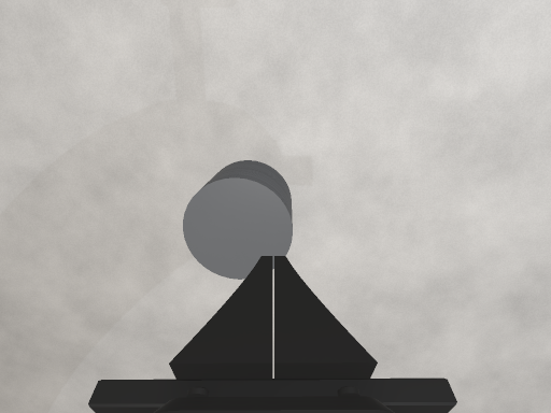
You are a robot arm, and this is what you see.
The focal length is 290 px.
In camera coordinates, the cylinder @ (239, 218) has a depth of 5.5 inches.
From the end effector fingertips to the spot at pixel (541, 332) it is 9.0 inches.
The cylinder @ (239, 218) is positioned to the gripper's left.
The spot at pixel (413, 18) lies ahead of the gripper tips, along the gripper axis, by 3.9 inches.
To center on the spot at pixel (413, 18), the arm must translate right.
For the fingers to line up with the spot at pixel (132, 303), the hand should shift 4.2 inches left.
